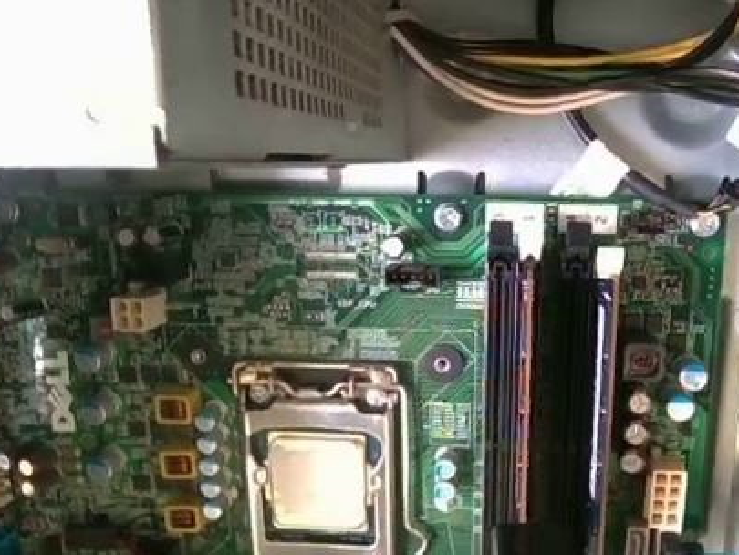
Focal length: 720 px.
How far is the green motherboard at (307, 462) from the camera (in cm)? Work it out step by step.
True size: about 22.2 cm
Endpoints: (7, 471), (710, 451)
Size in the image = sqrt((710 - 7)^2 + (471 - 451)^2) = 703 px
Depth = focal length * true size / size in the image = 720 * 22.2 / 703 = 22.7 cm
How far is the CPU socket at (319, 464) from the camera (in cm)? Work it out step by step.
True size: about 4.9 cm
Endpoints: (249, 464), (407, 464)
Size in the image = 407 - 249 = 158 px
Depth = focal length * true size / size in the image = 720 * 4.9 / 158 = 22.3 cm
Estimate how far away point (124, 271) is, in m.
0.214
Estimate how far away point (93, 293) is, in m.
0.218
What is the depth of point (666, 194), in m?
0.198
